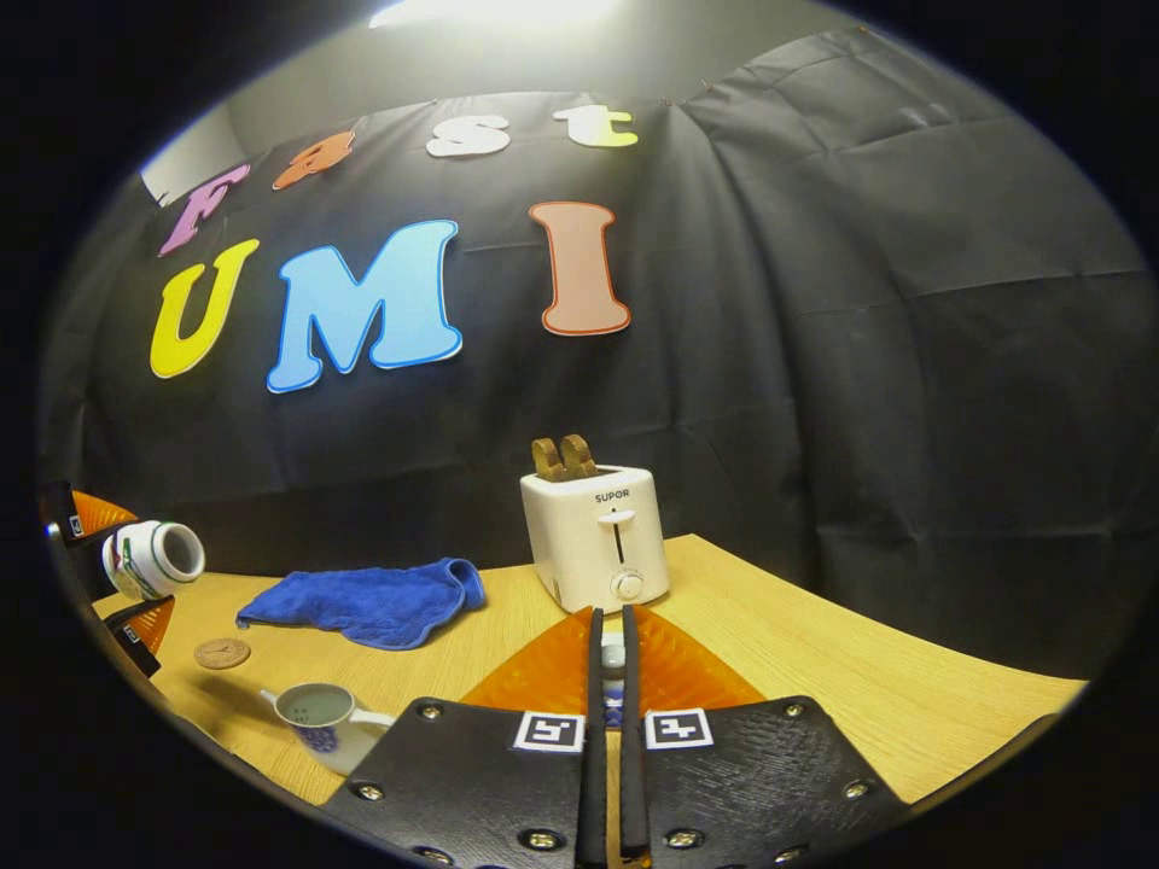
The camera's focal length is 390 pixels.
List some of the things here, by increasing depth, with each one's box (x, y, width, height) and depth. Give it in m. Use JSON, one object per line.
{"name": "white toaster", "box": [520, 465, 149, 148], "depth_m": 0.373}
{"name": "blue cloth", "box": [235, 558, 252, 93], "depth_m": 0.380}
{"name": "blue letter M", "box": [267, 220, 195, 173], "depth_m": 0.544}

